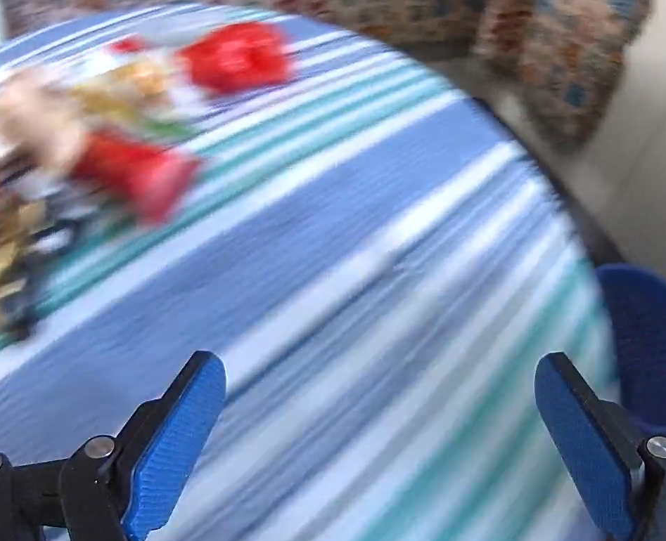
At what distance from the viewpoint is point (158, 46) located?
27.3 cm

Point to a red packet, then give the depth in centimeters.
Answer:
(240,55), 25.0 centimeters

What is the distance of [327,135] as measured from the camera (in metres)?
0.266

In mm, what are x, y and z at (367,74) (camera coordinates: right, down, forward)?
(26, -158, 324)

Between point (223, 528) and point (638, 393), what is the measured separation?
63.0 cm

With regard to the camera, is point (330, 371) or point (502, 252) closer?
point (330, 371)

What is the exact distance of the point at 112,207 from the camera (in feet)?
0.694

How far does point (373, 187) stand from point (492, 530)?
0.606 ft

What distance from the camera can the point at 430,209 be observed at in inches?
9.21

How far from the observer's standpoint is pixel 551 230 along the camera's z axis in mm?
232

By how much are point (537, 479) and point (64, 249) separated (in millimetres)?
238

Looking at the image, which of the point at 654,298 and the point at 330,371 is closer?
the point at 330,371

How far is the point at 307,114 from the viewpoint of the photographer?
280mm

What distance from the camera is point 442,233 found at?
22.3 cm

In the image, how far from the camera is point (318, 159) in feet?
0.825

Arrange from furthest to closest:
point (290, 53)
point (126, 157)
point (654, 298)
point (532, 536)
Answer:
point (654, 298), point (290, 53), point (126, 157), point (532, 536)

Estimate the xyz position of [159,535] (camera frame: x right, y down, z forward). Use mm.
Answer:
(-64, 94, 124)

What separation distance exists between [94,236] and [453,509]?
206 mm
